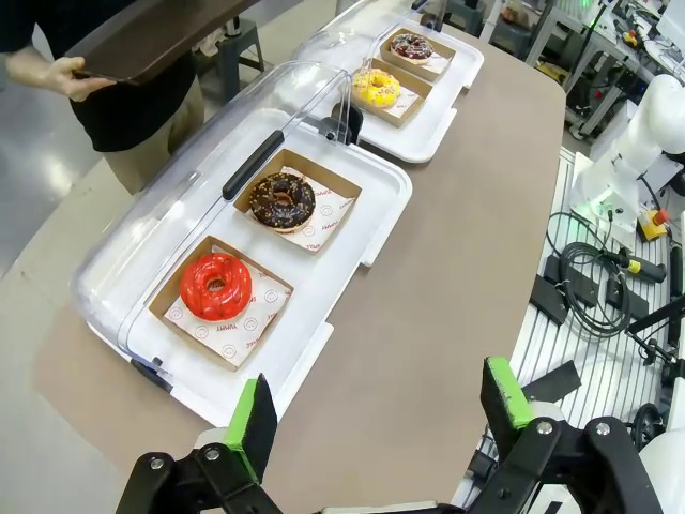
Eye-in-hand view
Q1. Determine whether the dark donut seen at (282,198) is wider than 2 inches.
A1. Yes.

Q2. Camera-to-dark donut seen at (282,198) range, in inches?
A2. Roughly 21.5 inches.

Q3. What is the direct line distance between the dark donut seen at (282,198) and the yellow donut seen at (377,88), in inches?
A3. Roughly 12.0 inches.

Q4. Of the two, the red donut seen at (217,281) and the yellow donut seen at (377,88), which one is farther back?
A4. The yellow donut.

